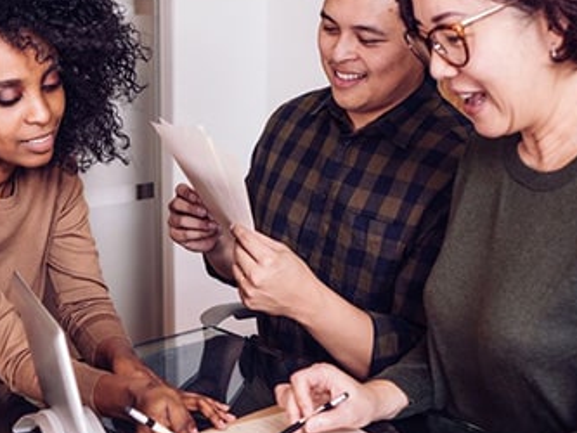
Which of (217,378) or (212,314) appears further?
(212,314)

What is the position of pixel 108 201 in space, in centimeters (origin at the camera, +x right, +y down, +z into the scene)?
(-56, -5, 302)

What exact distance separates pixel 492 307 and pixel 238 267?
438mm

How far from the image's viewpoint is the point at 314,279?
5.04ft

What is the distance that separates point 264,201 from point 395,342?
54 cm

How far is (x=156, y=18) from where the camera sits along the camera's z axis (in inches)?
118

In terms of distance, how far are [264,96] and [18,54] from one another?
1.67 meters

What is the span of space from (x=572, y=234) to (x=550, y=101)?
0.53 ft

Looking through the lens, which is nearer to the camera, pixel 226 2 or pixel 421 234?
pixel 421 234

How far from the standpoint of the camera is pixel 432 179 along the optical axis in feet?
5.53

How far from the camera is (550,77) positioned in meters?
1.19

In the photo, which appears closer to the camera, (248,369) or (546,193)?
(546,193)

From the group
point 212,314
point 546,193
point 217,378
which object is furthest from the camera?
point 212,314

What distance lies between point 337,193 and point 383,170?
0.34ft

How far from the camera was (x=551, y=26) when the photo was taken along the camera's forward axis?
45.6 inches

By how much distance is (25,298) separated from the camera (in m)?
1.07

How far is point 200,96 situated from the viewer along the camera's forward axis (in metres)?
3.05

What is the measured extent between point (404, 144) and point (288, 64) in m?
1.37

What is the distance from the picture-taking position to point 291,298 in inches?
59.9

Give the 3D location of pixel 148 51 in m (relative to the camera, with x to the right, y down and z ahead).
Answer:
(-0.43, -0.50, 2.99)

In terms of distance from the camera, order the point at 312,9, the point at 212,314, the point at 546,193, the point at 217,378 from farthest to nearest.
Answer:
the point at 312,9 → the point at 212,314 → the point at 217,378 → the point at 546,193

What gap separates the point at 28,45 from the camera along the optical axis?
155 centimetres

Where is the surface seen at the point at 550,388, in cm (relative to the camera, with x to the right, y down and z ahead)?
(31, 21, 120)
